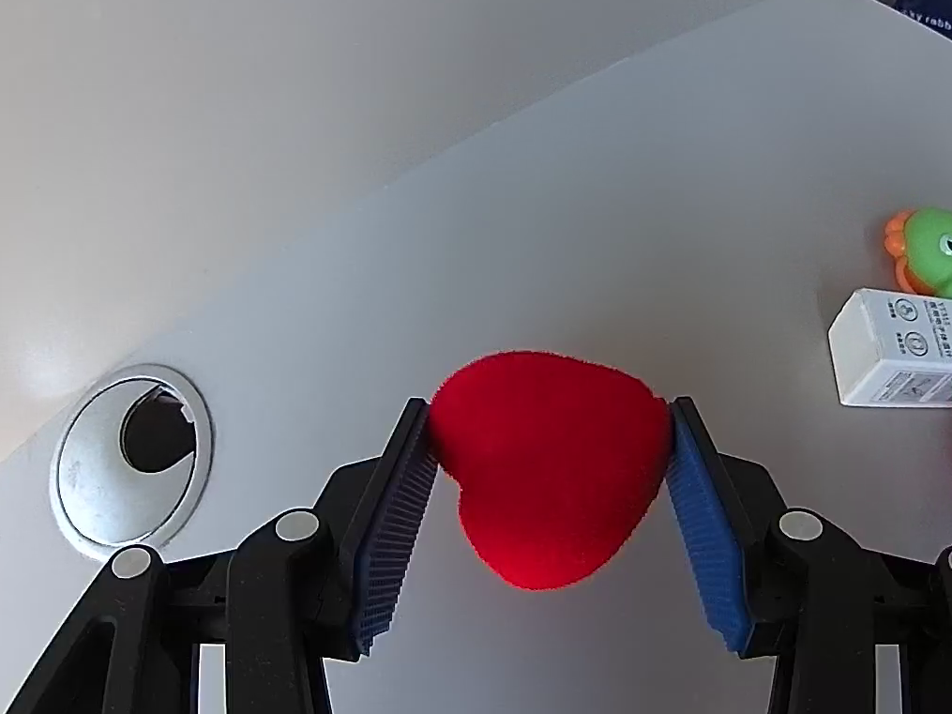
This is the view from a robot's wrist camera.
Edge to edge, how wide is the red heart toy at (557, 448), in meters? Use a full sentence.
To grasp the red heart toy at (557, 448), the gripper must open about 0.042 m.
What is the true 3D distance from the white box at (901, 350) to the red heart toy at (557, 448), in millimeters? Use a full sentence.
The white box at (901, 350) and the red heart toy at (557, 448) are 108 mm apart.
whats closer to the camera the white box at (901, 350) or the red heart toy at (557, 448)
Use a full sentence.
Comparing how far the white box at (901, 350) and the red heart toy at (557, 448) are from the camera, the nearer is the red heart toy.
